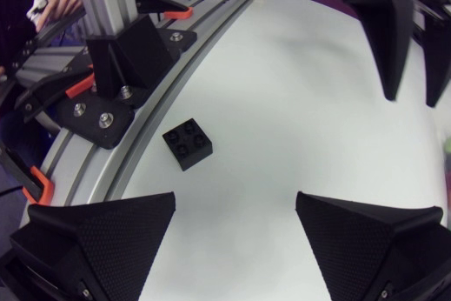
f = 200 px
> how wide would u say the single black brick at (188, 142) is
[centimetres] Write numbers in words.
three centimetres
